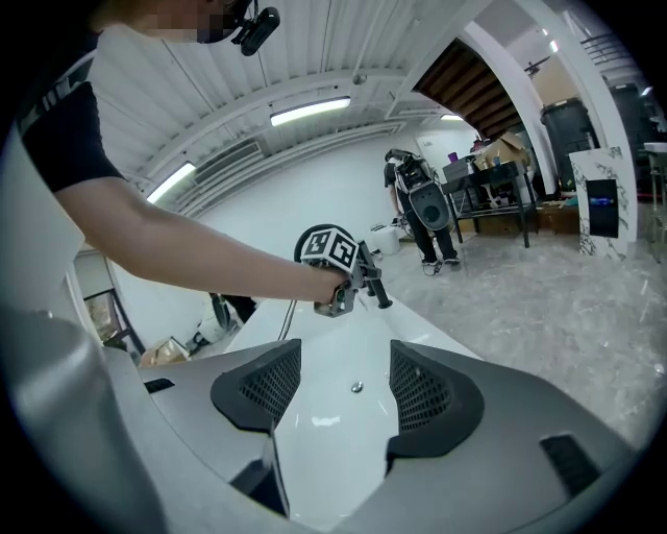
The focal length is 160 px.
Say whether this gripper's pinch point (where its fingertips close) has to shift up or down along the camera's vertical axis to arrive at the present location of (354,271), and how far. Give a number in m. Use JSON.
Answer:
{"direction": "up", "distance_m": 0.046}

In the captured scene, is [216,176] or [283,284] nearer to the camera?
[283,284]

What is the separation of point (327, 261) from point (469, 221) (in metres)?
2.815

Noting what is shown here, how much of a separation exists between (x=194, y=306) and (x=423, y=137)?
7041 millimetres

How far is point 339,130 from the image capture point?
2.802 meters

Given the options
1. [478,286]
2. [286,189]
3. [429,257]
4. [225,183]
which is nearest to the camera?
[478,286]

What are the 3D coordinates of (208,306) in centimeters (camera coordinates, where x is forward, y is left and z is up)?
(273.4, 277.8, -81.6)

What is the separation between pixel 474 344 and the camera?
66.4cm

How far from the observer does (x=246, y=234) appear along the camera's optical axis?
2.938m

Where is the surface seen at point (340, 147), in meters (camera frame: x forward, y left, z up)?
(2.927, -0.007, 2.595)

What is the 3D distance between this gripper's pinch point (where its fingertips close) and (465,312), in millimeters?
1209

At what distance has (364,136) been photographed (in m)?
2.810

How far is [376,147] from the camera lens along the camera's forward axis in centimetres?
305.0

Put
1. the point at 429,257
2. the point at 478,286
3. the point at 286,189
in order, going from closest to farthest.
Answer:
the point at 478,286 → the point at 429,257 → the point at 286,189

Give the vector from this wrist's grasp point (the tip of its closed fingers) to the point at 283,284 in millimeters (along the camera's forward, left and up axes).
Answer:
(113, 74, 29)

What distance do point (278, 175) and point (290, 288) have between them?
135.37 inches

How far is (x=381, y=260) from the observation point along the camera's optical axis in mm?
2881

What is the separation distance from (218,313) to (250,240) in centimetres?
177.4

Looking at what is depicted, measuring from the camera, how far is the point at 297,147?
7.901ft

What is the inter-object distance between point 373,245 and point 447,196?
1846mm

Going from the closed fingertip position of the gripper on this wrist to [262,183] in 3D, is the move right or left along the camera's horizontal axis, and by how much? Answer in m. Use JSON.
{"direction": "left", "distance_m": 1.580}

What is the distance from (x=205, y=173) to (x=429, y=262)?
3.641 m

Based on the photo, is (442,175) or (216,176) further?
(442,175)

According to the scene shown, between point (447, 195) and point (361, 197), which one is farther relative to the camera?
point (361, 197)

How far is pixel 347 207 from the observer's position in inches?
125.25

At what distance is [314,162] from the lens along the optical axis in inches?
114.28

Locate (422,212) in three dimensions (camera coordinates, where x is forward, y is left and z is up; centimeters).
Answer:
(139.5, -80.8, 54.3)
